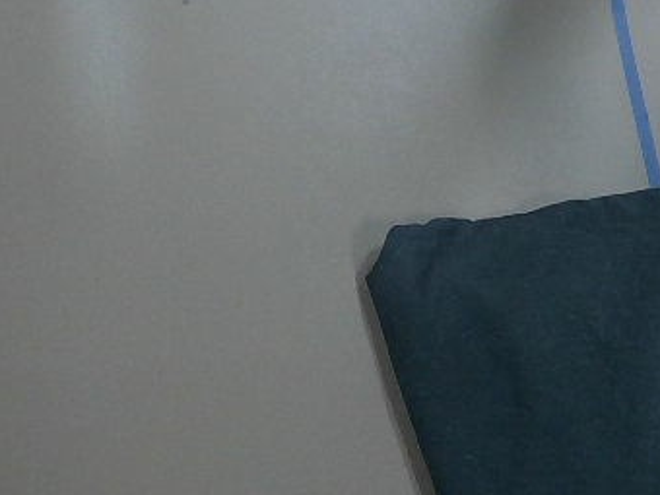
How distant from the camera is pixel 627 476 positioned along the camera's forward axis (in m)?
0.441

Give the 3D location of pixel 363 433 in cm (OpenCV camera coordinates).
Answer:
(1.6, 8.8, 42.5)

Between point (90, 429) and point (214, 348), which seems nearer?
point (90, 429)

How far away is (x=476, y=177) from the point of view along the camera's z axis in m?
0.497

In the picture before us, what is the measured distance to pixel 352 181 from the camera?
1.558 ft

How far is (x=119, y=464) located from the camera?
0.390m

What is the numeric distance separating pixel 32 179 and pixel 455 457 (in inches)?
9.31

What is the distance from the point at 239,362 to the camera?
1.383 ft

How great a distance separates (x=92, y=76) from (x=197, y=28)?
64 millimetres

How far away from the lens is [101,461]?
15.32 inches

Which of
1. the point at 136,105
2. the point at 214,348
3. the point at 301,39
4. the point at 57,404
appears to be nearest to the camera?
the point at 57,404

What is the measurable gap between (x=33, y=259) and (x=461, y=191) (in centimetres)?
22.2

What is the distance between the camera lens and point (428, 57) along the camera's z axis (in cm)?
52.0

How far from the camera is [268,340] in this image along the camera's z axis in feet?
1.409

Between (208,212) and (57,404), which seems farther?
(208,212)

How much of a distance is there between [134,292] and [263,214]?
0.075 meters

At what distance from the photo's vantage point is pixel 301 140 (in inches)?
18.71

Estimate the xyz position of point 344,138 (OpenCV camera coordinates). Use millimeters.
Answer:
(8, -58, 483)

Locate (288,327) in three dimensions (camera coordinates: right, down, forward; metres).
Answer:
(-0.020, 0.038, 0.435)

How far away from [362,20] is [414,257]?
0.490ft

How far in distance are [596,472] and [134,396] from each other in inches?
8.81

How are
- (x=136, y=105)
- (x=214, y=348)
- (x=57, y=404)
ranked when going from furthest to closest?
(x=136, y=105) > (x=214, y=348) > (x=57, y=404)

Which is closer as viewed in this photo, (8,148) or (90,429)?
(90,429)
